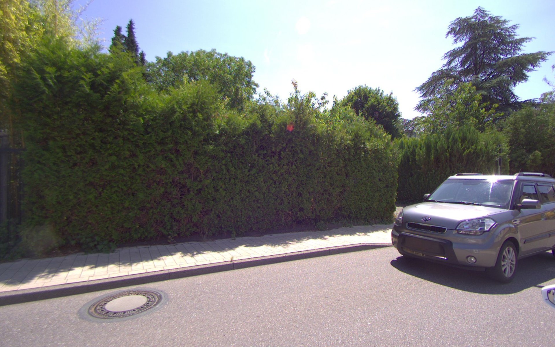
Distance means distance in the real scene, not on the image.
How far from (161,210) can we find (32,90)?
2.84 meters

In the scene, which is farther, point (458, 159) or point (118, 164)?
point (458, 159)

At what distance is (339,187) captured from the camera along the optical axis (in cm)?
817

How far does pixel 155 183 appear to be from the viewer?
5865 mm

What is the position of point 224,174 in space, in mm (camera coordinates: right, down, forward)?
(-1228, -21, 6378)

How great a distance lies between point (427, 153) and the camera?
46.6 feet

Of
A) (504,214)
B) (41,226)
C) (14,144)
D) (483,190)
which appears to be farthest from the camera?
(483,190)

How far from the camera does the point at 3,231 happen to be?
4.83 m

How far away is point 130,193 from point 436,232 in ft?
18.3

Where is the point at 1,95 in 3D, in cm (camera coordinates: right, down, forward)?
(-499, -138, 509)

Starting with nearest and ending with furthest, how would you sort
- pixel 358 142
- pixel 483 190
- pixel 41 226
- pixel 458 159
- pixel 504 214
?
pixel 504 214 < pixel 41 226 < pixel 483 190 < pixel 358 142 < pixel 458 159

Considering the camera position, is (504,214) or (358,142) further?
(358,142)

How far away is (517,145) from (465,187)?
46.7ft

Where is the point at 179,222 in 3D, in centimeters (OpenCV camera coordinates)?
(-209, 94, 597)

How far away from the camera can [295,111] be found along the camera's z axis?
7.46m

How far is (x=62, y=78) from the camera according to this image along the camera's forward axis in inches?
189

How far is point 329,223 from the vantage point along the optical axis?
798 centimetres

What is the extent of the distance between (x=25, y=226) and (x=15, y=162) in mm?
1114

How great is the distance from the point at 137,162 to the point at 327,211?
4976 mm

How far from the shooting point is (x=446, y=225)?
193 inches

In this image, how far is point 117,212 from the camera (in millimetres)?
5392

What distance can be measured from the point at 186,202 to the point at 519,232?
19.8 feet

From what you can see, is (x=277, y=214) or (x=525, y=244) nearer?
(x=525, y=244)
